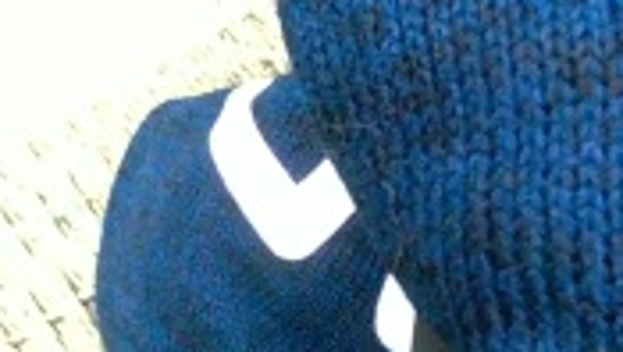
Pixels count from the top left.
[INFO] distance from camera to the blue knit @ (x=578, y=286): 6 cm
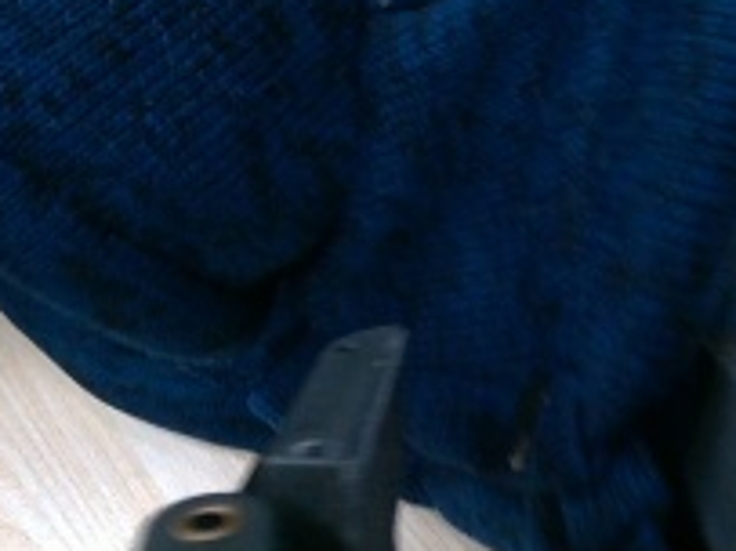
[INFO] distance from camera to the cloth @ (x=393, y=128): 15 cm
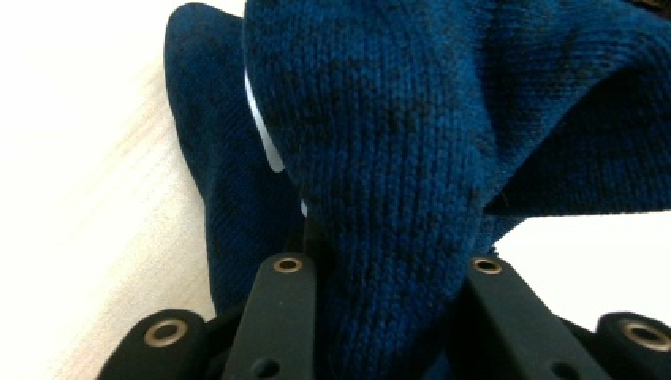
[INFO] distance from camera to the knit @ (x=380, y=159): 6 cm
